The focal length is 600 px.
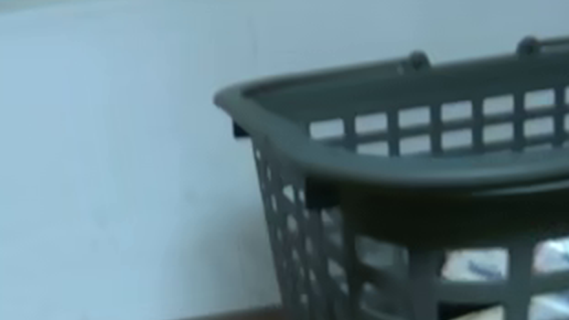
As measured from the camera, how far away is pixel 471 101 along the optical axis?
1.792ft

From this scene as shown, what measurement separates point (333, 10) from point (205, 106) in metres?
0.17

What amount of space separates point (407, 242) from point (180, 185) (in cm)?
44.6

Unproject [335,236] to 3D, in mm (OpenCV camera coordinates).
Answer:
(22, 36, 279)

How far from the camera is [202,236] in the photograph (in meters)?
0.67

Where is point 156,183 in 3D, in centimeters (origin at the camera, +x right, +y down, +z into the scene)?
(-14.1, 2.6, 64.1)

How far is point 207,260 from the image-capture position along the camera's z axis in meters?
0.67

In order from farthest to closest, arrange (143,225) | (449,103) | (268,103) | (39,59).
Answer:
(143,225), (39,59), (449,103), (268,103)

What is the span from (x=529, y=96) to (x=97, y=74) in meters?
0.41

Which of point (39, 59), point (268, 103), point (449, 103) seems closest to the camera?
point (268, 103)

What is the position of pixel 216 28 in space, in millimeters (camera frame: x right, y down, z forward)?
(-72, -137, 627)

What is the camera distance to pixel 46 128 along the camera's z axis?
0.60 metres

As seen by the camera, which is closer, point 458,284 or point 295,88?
point 458,284

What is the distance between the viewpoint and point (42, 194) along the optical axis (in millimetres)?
611

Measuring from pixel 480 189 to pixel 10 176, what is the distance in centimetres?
52.9

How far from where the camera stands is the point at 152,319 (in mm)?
672

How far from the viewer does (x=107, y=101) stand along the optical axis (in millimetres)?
611

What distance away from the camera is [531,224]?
0.22 m

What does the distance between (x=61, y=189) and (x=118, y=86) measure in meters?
0.13

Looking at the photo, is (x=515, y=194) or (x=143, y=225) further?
(x=143, y=225)

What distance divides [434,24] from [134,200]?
37.6cm

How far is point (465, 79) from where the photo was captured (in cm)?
53.9

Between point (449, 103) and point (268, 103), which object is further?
point (449, 103)
